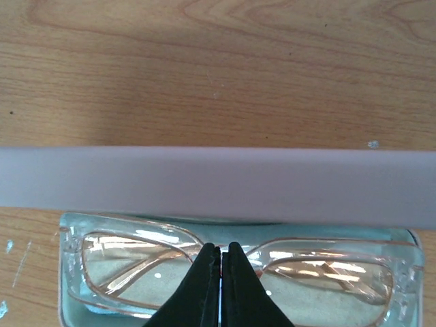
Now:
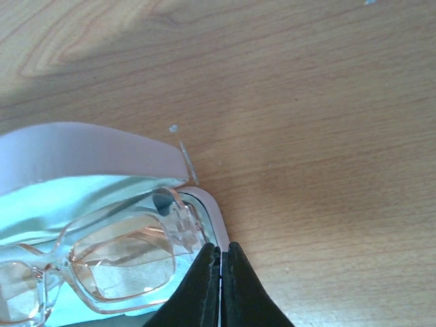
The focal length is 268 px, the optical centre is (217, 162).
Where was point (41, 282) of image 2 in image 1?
hidden
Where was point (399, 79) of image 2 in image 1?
out of view
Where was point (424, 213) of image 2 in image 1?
out of view
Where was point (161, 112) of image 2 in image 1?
[364, 122]
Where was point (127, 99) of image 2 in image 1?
[326, 93]
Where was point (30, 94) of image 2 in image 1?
[190, 38]
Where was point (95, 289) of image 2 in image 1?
hidden
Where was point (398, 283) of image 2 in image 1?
out of view
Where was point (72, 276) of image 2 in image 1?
hidden
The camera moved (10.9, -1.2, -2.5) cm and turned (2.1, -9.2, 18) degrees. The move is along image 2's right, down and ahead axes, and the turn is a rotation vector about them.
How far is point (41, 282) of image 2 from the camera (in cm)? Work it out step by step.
In image 1: hidden, so can't triangulate
Depth by eye ≈ 12.8 cm
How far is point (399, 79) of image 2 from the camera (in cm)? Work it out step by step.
In image 1: out of view, so can't triangulate
Depth by eye ≈ 10.6 cm
